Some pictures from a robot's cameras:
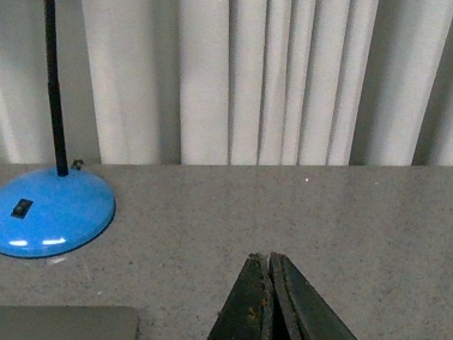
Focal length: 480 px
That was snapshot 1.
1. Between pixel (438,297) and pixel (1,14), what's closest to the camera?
pixel (438,297)
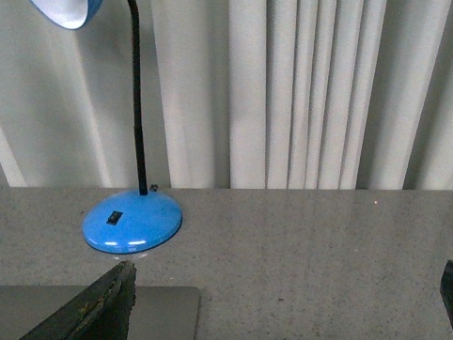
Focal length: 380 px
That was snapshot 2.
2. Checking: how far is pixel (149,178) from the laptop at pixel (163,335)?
13.4 in
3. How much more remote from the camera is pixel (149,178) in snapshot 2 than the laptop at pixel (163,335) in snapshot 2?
11.7 in
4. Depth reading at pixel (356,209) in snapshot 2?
22.7 in
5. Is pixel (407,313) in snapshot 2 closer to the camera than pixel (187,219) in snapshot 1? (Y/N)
Y
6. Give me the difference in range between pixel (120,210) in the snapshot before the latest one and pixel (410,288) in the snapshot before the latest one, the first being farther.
3.5 in
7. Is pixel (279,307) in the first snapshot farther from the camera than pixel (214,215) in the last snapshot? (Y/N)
N
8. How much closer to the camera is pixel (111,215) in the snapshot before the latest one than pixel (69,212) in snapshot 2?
3.1 in
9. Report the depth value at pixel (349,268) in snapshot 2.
18.0 in
